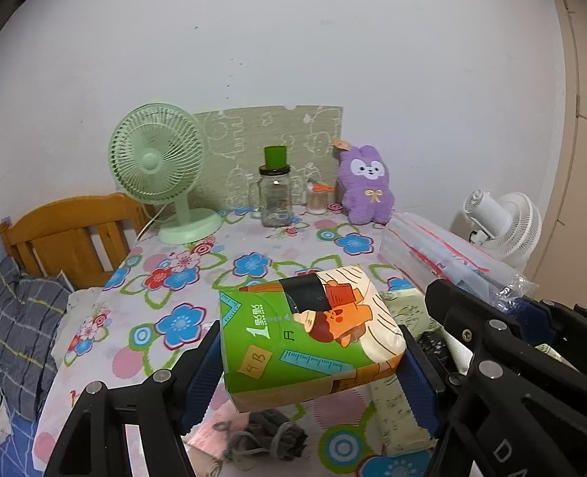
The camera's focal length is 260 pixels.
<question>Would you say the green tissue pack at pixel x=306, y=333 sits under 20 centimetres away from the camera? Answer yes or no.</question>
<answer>Yes</answer>
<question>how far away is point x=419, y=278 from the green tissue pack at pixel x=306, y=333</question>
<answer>7.5 centimetres</answer>
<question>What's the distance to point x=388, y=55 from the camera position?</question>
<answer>54.6 centimetres</answer>
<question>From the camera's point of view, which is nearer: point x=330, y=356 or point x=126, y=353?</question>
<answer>Point x=330, y=356</answer>
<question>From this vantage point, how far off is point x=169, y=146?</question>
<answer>42.5 centimetres</answer>
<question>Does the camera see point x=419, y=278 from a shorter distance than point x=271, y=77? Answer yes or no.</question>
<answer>Yes</answer>
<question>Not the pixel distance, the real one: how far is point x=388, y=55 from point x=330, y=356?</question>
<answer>76.3 centimetres</answer>
